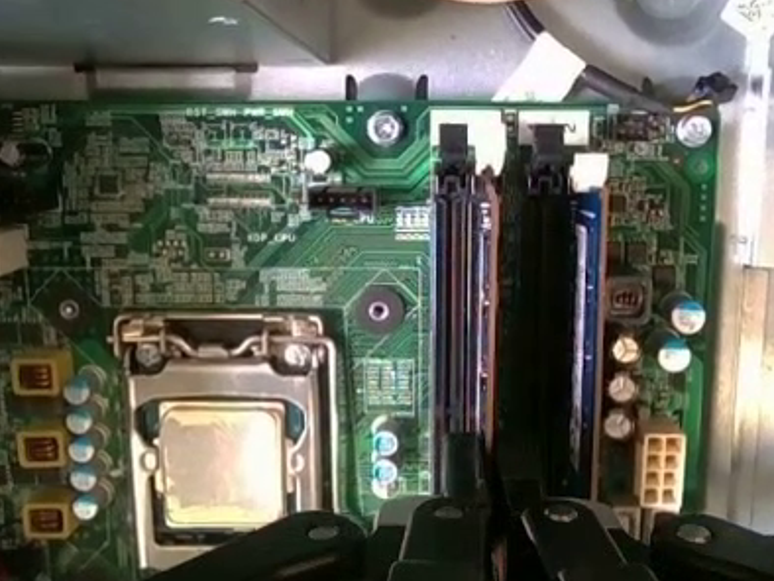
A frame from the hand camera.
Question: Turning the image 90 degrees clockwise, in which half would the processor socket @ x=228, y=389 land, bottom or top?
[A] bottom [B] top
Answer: [B] top

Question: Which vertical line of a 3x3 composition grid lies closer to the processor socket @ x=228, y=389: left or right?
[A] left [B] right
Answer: [A] left

